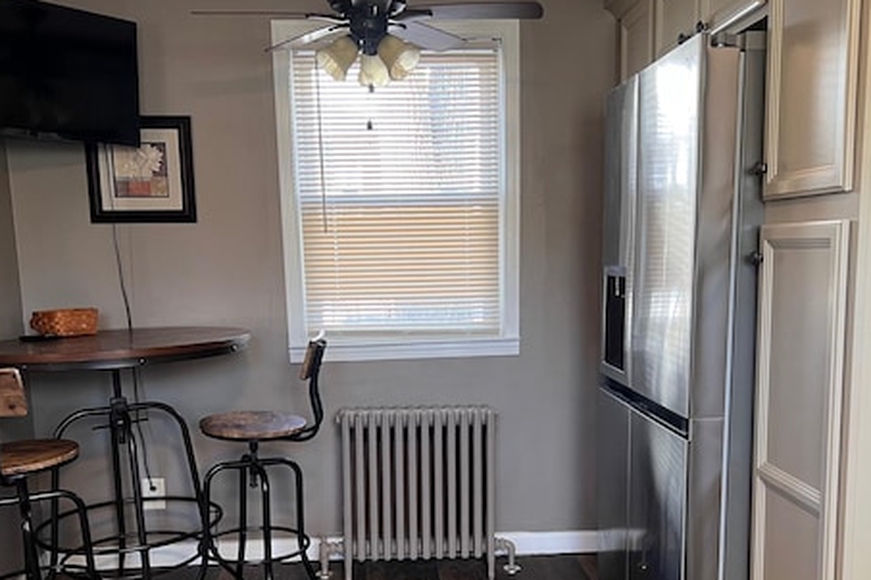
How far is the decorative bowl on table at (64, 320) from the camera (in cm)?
317.8
